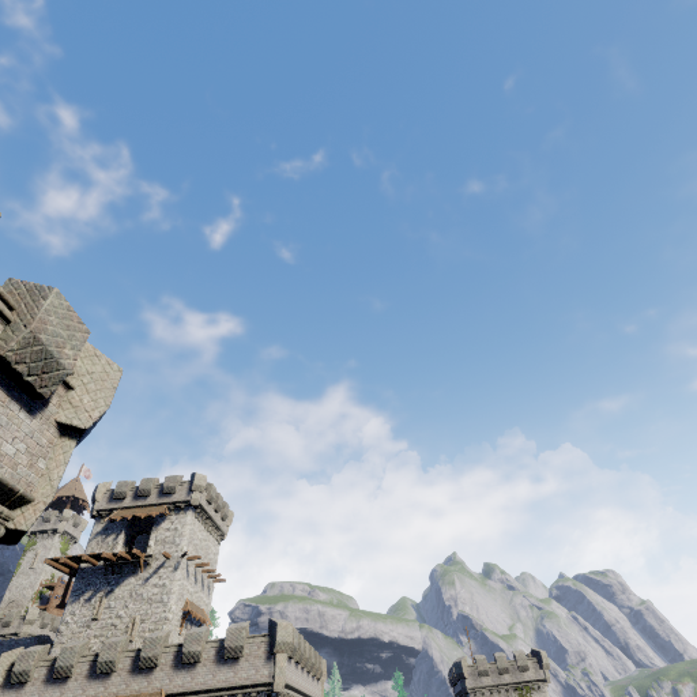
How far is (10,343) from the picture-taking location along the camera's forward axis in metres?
8.10

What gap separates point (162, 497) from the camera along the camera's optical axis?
154ft

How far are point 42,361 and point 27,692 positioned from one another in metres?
37.5

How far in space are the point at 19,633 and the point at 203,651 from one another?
51195mm

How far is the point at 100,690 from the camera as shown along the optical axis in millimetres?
32421

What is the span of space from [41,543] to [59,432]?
87.0 m

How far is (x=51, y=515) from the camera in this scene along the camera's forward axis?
79.6 m

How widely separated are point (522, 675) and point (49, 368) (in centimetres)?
6754

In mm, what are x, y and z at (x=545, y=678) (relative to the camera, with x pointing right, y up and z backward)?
(24695, -40733, -54932)

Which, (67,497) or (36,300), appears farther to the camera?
(67,497)

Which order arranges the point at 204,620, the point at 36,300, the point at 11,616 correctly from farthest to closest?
1. the point at 11,616
2. the point at 204,620
3. the point at 36,300

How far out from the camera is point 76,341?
9.59 meters

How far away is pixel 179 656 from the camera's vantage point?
33.2 m

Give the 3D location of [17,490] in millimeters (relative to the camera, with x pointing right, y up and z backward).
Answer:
(-5968, -2540, -8389)

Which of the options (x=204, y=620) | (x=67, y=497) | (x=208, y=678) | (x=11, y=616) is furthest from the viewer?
(x=67, y=497)

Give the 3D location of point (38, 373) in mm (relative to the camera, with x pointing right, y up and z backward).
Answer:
(-5860, -438, -8680)

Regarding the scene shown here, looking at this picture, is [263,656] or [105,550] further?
[105,550]

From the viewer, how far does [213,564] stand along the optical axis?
166 ft

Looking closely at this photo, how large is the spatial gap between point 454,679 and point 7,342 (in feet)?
233

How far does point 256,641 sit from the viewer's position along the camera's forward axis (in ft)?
109

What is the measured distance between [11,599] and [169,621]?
1992 inches

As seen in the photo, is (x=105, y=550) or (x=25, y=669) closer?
(x=25, y=669)

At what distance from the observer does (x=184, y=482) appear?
47.9 m
